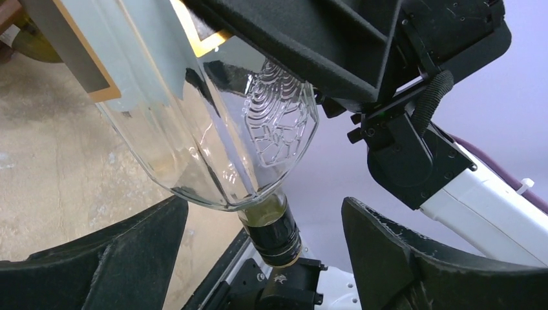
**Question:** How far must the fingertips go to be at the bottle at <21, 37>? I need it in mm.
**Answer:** about 274 mm

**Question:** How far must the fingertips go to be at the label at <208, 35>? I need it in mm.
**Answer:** about 92 mm

